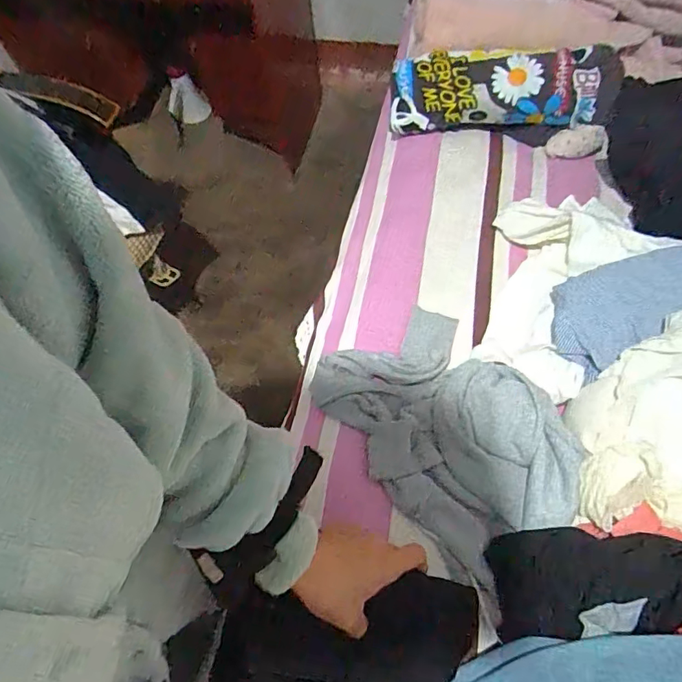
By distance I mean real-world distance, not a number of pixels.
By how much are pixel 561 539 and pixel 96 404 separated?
49.7 centimetres

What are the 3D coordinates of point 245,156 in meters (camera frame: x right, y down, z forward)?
(-0.335, -0.649, 1.798)

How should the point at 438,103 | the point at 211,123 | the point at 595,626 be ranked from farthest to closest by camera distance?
1. the point at 211,123
2. the point at 438,103
3. the point at 595,626

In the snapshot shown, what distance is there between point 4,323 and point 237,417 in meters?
0.201

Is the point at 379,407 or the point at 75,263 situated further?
the point at 379,407

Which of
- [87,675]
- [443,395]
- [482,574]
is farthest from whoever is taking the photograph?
[443,395]

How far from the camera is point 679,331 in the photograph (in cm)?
57.2

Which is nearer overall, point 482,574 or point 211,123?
point 482,574

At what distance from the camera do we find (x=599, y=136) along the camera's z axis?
85.9 centimetres

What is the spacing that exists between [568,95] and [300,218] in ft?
3.966

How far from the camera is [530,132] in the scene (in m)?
0.889

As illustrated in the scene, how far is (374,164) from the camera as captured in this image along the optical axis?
931 millimetres

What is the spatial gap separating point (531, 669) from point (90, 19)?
5.565 feet

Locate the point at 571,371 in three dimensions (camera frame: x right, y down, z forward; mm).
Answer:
(292, 39, 648)

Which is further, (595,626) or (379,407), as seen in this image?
(379,407)

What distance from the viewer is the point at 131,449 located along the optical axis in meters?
0.263

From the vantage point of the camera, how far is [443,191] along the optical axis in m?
0.851

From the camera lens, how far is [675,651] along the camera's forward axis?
1.379 feet

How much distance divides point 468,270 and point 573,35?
20.47 inches

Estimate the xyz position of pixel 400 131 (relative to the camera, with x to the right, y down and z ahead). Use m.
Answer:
(0.107, -0.379, 0.922)

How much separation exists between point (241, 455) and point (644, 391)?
45.3cm

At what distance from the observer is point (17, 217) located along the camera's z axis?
0.677ft

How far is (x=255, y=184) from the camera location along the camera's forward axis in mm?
1905
